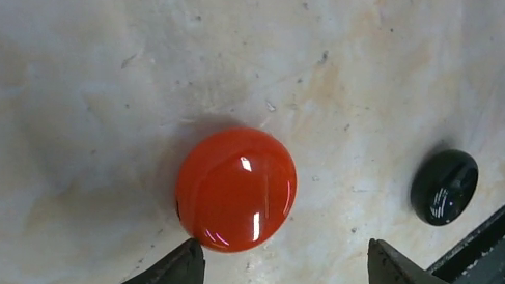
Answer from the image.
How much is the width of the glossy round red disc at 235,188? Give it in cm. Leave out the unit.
4.7
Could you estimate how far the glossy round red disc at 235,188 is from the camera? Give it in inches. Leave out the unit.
5.6
